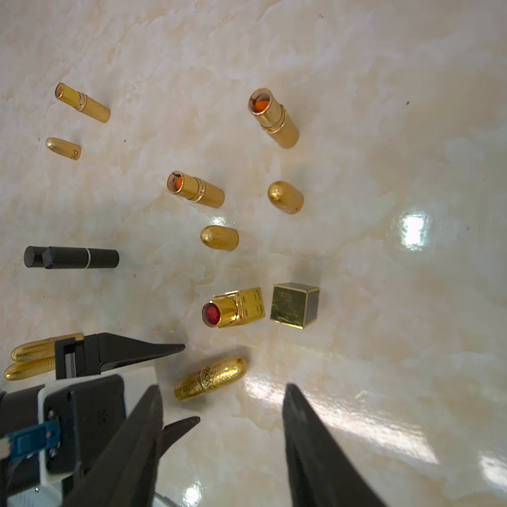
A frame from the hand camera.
how to center the jaws on the loose gold cap? left or right, up or down, how much
(Unit: cm) A rough figure will do. Answer: left by 20 cm and up by 3 cm
If the gripper were to line up with the black tube, would it shift left or right? Answer: left
